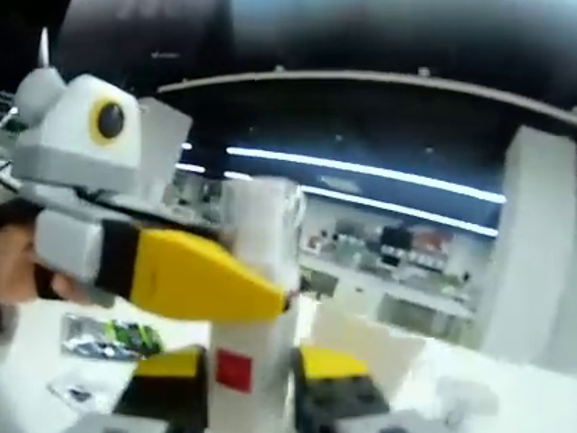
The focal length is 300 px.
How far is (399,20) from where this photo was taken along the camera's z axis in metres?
1.784

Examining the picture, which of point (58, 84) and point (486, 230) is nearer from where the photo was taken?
point (58, 84)

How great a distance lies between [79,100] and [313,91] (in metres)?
3.538

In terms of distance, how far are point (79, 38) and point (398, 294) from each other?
102.17 inches

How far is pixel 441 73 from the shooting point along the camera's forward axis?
2137mm

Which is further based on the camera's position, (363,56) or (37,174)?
(363,56)

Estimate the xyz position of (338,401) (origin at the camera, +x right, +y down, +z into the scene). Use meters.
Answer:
(0.015, 0.051, 0.070)

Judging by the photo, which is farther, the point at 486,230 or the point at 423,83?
the point at 486,230

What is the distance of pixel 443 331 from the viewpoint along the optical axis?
112.12 inches

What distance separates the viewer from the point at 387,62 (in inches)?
91.76

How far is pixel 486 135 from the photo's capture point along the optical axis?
2.638 meters

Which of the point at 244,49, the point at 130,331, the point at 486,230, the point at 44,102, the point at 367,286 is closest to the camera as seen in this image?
the point at 44,102

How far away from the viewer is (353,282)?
7.616 ft

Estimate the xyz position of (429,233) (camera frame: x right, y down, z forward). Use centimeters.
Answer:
(252.4, 28.5, 481.2)

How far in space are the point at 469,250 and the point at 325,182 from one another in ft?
9.630

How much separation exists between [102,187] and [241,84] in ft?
13.060

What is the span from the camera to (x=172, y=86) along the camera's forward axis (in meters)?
3.922

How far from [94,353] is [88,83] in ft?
1.068

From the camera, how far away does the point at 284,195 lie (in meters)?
0.094

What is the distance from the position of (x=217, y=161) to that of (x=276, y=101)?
1993mm

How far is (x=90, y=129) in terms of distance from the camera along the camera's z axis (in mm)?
128

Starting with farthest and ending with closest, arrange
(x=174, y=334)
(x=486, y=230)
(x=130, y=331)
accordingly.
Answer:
(x=486, y=230) → (x=174, y=334) → (x=130, y=331)

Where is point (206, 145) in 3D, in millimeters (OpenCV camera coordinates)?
(-1531, -1367, 5299)
